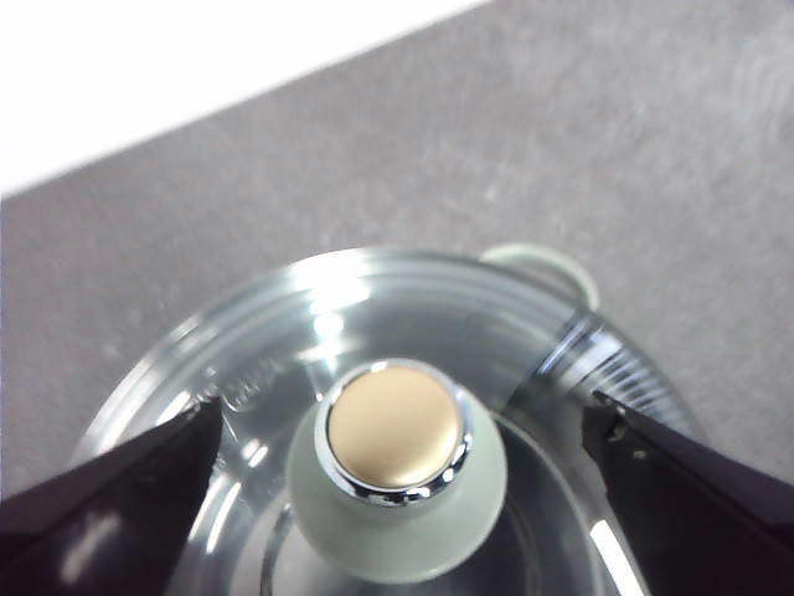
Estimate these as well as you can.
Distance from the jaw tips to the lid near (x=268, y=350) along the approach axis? Estimated 0.123 metres.
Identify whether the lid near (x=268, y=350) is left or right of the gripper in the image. That's left.
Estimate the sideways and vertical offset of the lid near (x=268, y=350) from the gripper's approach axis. It's 0.064 metres to the left and 0.043 metres down.
